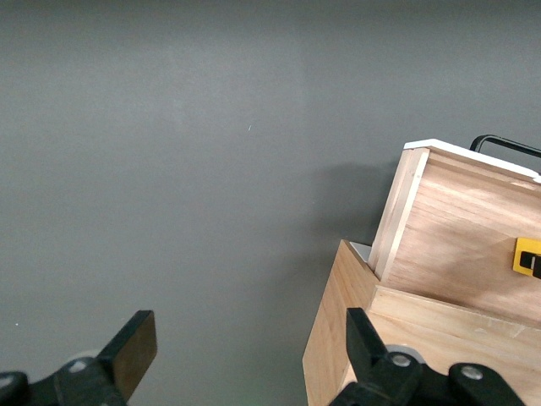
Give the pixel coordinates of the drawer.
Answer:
(456, 245)

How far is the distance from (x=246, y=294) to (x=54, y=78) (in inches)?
19.63

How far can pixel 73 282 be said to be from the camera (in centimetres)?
61.2

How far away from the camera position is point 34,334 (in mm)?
633

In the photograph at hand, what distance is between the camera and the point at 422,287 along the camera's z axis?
1.561 ft

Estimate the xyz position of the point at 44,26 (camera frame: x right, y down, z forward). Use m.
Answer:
(-0.370, -0.291, 0.527)

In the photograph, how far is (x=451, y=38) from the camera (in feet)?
1.74

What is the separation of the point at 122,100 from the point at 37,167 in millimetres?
194

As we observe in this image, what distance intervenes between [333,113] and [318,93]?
0.138 feet

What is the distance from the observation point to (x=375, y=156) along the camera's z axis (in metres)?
0.57

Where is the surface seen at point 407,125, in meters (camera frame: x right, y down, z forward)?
(0.230, -0.138, 0.556)

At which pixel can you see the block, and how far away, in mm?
(525,255), 441 mm

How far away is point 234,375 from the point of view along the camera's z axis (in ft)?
2.13

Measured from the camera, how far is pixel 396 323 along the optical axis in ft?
1.29

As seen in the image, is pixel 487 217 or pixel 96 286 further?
pixel 96 286

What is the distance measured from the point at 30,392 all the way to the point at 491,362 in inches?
18.89

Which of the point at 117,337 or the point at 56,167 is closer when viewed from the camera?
the point at 117,337

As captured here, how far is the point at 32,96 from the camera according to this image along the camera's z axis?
1.794 feet

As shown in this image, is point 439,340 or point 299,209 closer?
point 439,340
